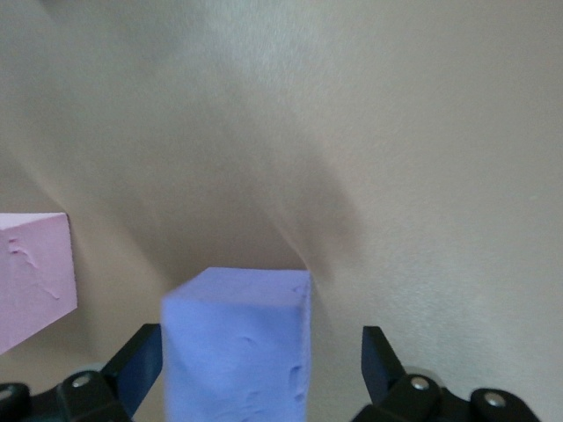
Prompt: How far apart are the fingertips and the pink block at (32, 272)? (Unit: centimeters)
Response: 12.8 cm.

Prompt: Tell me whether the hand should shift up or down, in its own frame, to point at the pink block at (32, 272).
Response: Up.

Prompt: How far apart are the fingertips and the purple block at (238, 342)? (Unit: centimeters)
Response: 2.6 cm.

